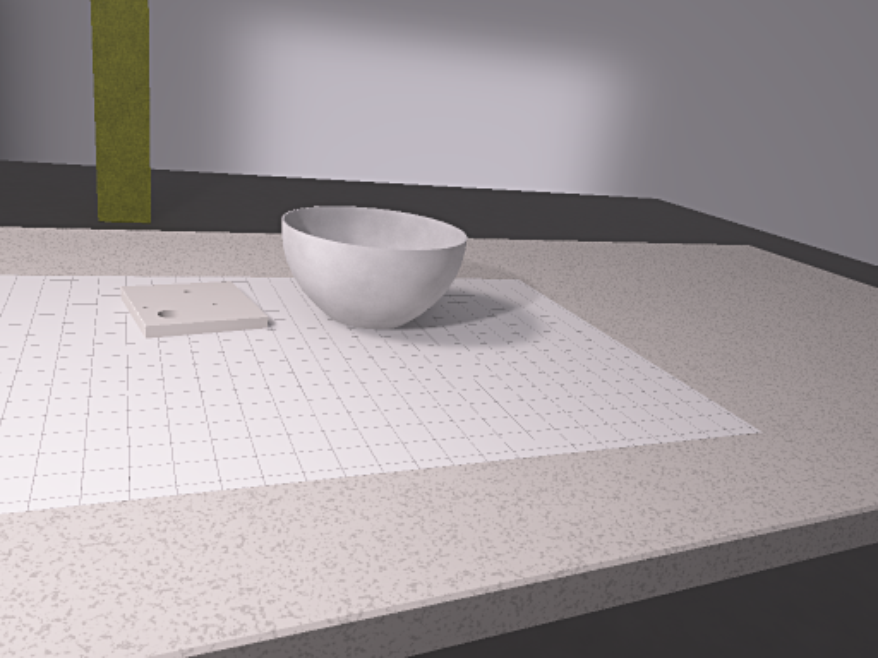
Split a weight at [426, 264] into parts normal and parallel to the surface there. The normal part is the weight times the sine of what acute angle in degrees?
5 degrees.

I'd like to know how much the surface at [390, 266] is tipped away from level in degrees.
84 degrees.

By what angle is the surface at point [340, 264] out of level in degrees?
82 degrees.

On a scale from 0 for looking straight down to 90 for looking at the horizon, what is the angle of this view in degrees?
70 degrees.

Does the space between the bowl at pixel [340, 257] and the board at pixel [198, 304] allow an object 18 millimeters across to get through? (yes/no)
Yes.

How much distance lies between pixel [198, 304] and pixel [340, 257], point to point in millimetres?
129 millimeters.

